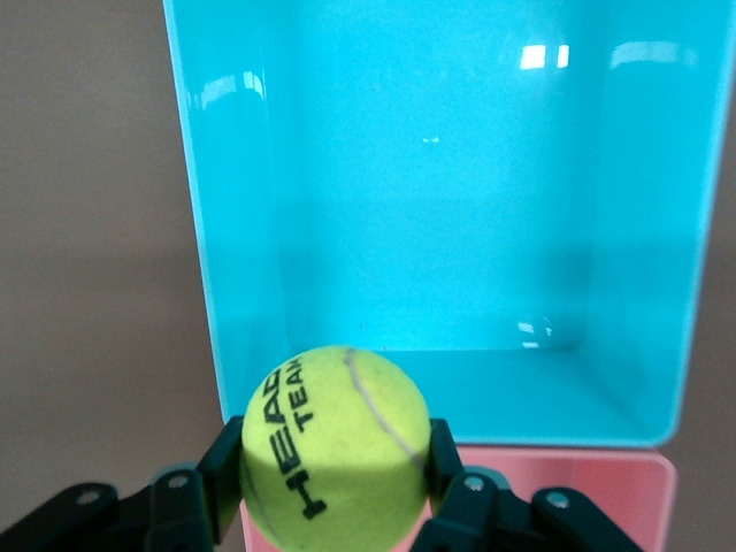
Find out if the tennis ball at x=336, y=447 is farther than 8.2 cm from the camera Answer: Yes.
Is pixel x=230, y=534 less than 19 cm out from the lens? Answer: No.
What's the distance from my viewpoint to pixel x=193, y=86, in centimetres? Answer: ~21.9 cm.
